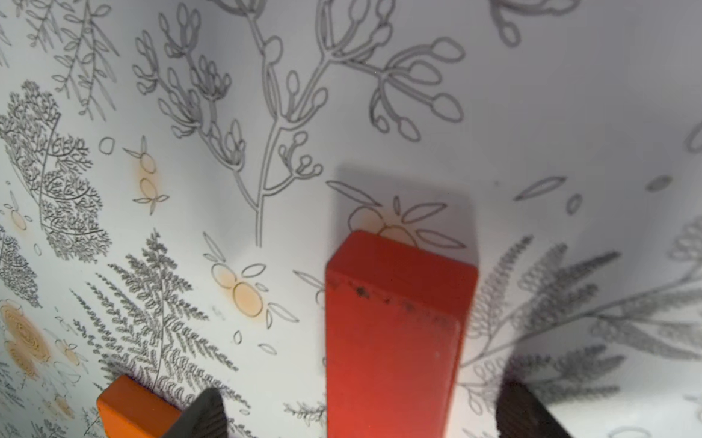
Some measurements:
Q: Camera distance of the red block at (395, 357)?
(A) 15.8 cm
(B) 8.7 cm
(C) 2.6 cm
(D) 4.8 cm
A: B
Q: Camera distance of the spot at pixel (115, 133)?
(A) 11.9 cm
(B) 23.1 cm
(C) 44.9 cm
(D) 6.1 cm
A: A
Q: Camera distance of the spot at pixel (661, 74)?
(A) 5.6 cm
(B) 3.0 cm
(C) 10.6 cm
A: A
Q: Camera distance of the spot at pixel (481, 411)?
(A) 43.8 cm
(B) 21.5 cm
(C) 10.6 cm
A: C
